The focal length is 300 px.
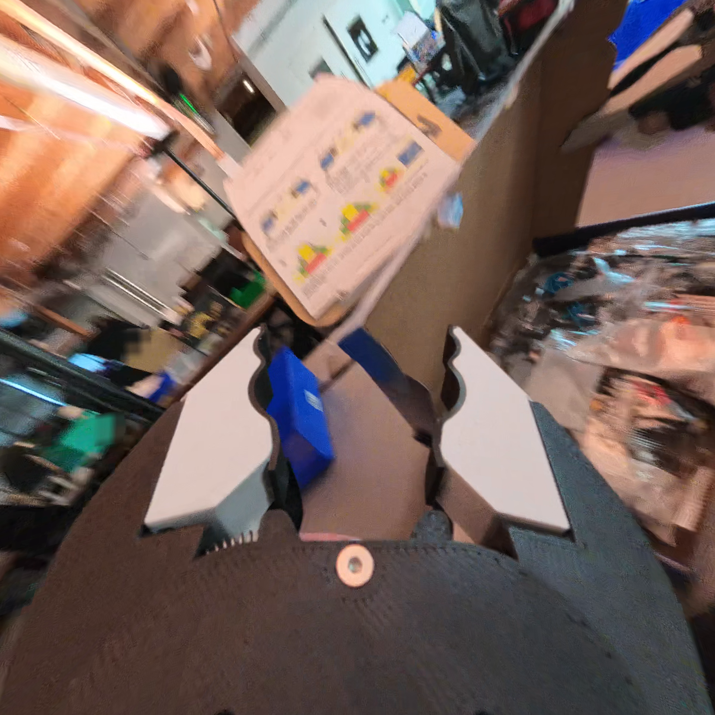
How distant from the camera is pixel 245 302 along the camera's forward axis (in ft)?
6.558

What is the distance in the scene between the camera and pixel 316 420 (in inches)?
20.88

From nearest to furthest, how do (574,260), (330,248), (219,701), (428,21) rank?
(219,701) → (574,260) → (330,248) → (428,21)

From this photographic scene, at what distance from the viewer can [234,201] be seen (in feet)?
1.780

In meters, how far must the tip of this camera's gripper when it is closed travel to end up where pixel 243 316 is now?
1.960

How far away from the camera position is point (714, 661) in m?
0.168

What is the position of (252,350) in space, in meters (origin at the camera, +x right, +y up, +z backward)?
(-0.039, 0.003, -0.111)

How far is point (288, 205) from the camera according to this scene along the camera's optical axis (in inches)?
18.57

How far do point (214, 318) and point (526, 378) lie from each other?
6.307 ft

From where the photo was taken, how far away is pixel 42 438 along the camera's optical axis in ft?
10.337

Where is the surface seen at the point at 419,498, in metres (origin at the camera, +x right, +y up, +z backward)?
(0.074, -0.168, -0.357)

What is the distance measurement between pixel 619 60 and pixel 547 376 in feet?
2.439

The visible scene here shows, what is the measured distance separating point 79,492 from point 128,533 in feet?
9.298

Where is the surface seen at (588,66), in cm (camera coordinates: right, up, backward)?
(19.2, 24.2, -24.9)

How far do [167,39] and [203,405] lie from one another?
707.0cm

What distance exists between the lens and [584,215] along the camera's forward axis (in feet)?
1.492

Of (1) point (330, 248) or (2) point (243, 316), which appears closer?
(1) point (330, 248)

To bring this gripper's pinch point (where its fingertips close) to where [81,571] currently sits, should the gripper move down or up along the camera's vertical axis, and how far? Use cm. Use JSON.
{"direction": "down", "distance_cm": 5.2}

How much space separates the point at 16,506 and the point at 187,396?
8.201 ft

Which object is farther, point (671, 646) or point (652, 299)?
point (652, 299)

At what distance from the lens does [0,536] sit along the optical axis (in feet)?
5.530

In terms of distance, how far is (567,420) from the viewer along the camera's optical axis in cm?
25.3

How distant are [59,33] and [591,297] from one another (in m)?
3.905

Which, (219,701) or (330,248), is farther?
(330,248)

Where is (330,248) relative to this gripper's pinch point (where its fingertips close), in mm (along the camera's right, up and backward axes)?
(-40, 144, -289)

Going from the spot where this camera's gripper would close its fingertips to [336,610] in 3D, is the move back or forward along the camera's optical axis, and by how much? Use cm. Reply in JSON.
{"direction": "back", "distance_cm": 10.7}

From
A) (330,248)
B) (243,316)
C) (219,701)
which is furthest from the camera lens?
(243,316)
